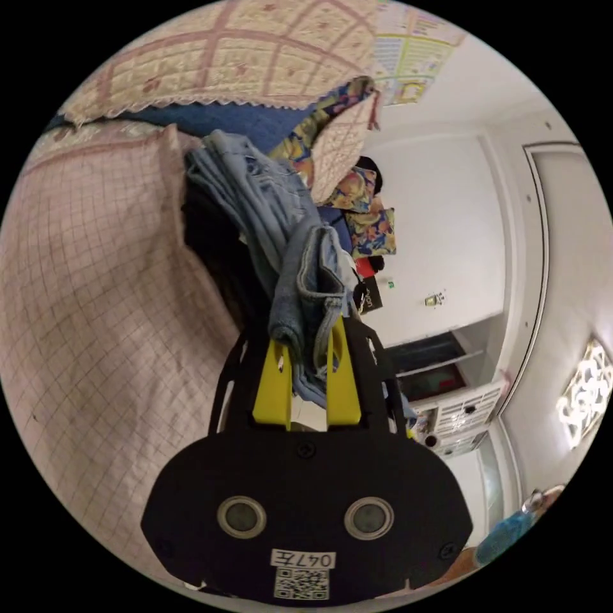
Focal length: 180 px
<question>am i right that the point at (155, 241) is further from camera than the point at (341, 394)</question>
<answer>yes</answer>
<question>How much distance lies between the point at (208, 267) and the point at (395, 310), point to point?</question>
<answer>around 2766 mm</answer>
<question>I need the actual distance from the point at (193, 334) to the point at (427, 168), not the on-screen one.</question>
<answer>around 2637 mm</answer>
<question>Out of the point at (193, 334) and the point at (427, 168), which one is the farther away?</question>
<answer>the point at (427, 168)</answer>
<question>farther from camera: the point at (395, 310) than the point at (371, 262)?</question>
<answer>yes</answer>
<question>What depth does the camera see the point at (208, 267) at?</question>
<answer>around 289 mm</answer>
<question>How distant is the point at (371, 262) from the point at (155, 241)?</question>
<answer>around 2203 mm</answer>
